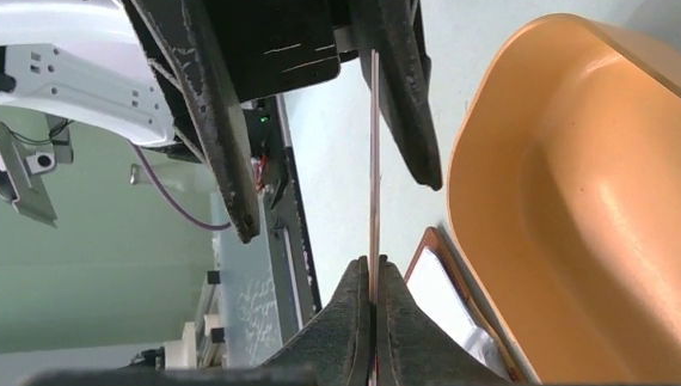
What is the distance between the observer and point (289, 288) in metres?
0.589

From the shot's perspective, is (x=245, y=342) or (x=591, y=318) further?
(x=245, y=342)

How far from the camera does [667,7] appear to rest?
175 mm

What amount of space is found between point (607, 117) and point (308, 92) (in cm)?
39.6

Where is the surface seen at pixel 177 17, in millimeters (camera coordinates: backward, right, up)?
(-127, -39, 42)

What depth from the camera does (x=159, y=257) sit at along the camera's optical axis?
190.1 cm

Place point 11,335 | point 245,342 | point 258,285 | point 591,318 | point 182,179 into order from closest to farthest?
point 591,318, point 258,285, point 245,342, point 182,179, point 11,335

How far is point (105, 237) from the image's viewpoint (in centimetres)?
179.5

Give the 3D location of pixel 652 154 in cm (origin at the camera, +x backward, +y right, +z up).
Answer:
(-17.7, 11.2, 1.4)

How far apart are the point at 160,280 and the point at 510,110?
1.928 metres

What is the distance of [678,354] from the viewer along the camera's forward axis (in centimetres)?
16.3

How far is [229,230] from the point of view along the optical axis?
3.179 feet

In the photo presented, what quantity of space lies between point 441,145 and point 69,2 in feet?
0.780

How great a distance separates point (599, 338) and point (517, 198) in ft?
0.233

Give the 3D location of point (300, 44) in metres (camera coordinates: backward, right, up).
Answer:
(-0.178, -0.013, 0.050)

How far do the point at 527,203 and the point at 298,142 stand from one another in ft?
1.281

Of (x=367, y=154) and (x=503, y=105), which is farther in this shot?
(x=367, y=154)

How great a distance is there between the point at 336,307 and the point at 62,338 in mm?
2236

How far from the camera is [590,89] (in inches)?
8.07

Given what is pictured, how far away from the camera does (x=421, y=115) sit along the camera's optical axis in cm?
12.2

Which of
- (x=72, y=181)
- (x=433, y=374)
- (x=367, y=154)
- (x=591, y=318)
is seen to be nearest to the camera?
(x=433, y=374)

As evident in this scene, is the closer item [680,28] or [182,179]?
[680,28]

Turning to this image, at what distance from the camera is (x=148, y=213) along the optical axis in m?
1.789
